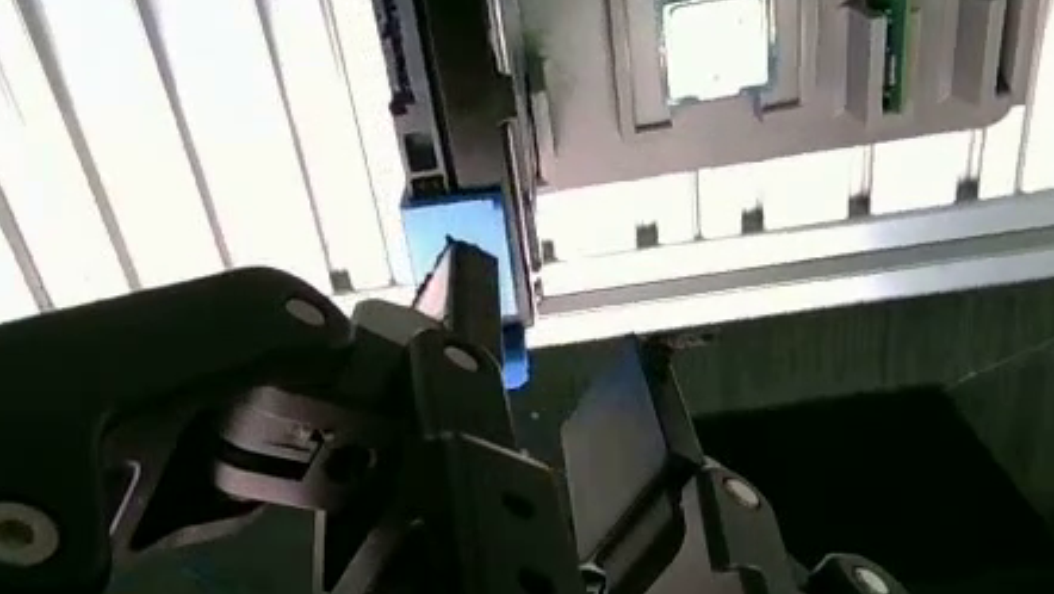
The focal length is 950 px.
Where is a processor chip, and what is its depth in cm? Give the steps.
Position in the image: (711, 27)
Opposite edges: (662, 47), (773, 32)
Span in the image = sqrt((773 - 662)**2 + (47 - 32)**2) = 112 px
True span ~ 3.5 cm
Distance from the camera = focal length * true span / span in the image = 950 * 3.5 / 112 = 29.7 cm
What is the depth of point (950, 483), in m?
1.170
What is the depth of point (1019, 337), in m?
1.299
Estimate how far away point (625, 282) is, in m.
0.370
